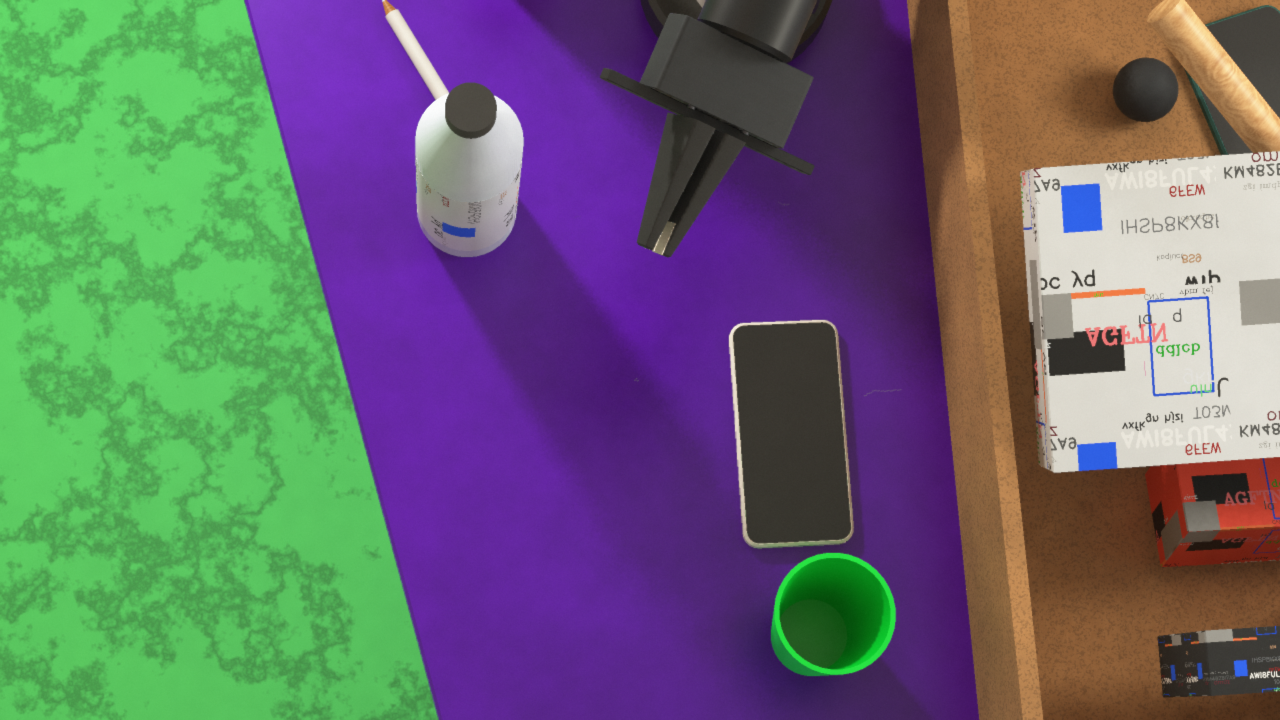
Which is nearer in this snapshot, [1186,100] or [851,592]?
[851,592]

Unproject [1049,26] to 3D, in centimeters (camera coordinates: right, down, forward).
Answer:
(27.6, -22.5, 175.2)

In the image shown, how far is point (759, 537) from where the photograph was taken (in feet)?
5.411

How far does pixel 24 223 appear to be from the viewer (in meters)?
2.536

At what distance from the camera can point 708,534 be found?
65.18 inches

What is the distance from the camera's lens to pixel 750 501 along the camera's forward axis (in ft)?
5.427

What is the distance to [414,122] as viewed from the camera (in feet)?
5.592

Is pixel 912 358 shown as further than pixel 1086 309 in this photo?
Yes

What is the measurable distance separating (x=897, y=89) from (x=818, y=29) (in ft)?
0.223

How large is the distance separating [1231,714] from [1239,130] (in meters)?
0.375

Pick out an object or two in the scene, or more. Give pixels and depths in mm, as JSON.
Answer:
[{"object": "phone", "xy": [790, 434], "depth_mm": 1666}, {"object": "cup", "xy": [832, 616], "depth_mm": 1645}]

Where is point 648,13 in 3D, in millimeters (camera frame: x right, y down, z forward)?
(6, -229, 1717)

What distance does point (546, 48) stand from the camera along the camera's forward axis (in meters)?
1.724

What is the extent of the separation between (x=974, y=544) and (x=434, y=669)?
0.347m

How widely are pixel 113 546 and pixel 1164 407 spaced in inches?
48.84

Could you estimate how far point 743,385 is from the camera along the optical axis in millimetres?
1672

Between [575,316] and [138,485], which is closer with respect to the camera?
[575,316]

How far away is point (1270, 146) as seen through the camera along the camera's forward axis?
1.559 m
